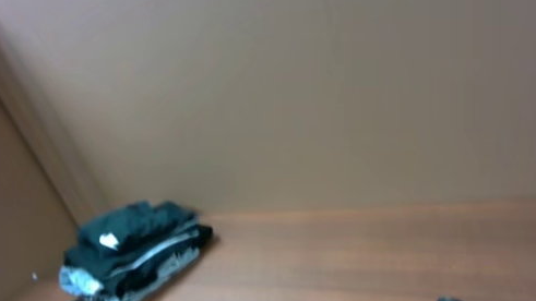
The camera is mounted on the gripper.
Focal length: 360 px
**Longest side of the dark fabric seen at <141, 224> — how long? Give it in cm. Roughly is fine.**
25

